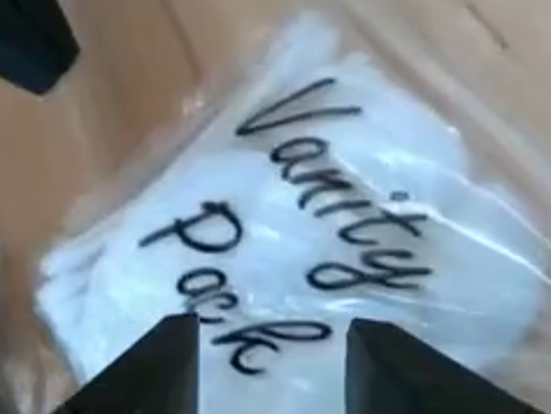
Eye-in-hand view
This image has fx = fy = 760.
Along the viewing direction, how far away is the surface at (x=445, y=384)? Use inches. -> 3.3 in
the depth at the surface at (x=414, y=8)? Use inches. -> 5.8 in
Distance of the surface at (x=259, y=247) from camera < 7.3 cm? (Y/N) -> N
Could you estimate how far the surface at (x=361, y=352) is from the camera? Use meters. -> 0.096 m
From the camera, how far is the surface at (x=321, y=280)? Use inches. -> 4.7 in
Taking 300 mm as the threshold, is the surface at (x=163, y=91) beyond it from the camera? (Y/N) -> N
